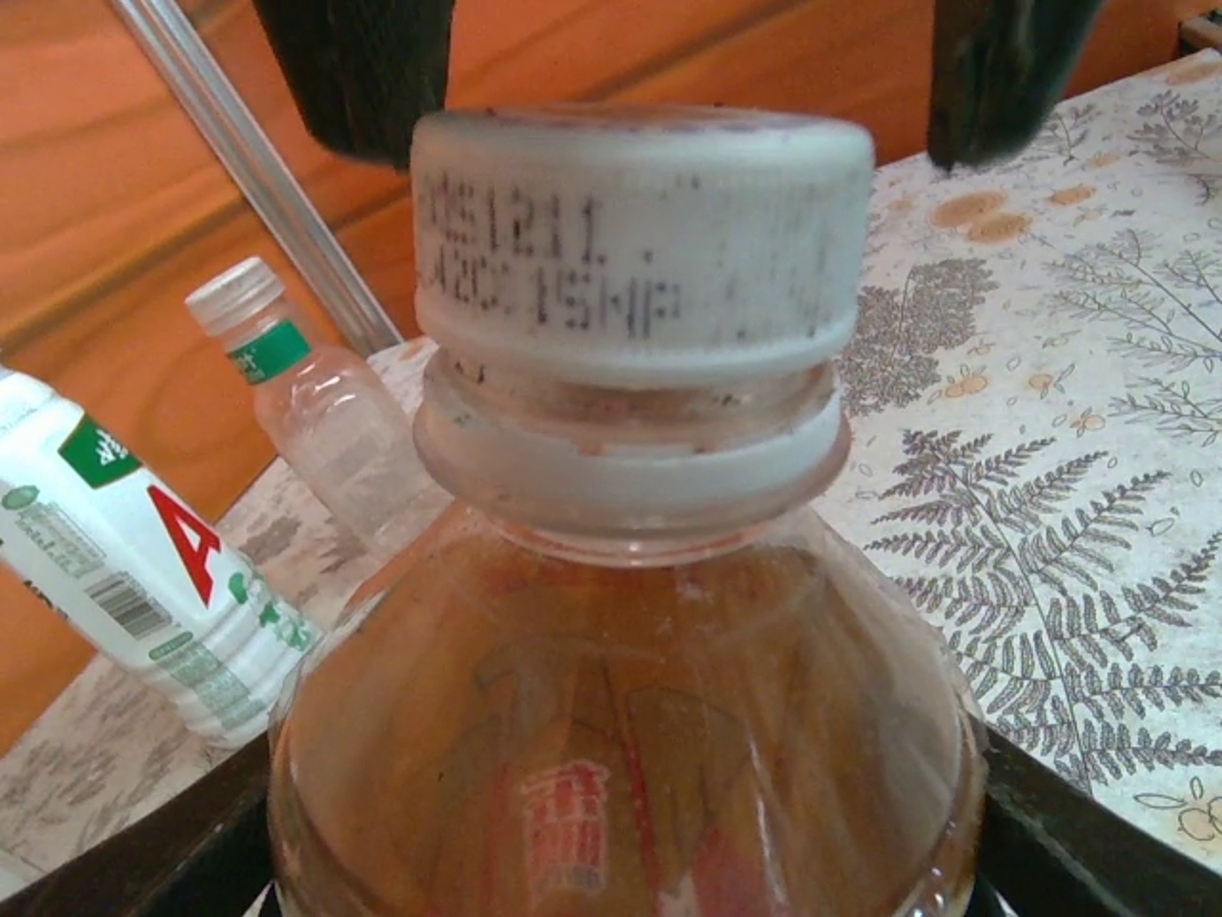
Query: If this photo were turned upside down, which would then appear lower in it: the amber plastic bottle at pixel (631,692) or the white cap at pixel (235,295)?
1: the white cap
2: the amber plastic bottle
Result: 1
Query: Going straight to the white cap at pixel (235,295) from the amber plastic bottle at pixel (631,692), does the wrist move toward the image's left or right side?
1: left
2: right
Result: 1
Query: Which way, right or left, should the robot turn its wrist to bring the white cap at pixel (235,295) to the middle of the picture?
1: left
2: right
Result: 1
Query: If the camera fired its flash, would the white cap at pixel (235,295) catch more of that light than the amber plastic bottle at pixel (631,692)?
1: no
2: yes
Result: 1
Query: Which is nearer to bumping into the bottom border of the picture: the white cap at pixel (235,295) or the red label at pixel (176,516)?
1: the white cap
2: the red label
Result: 2
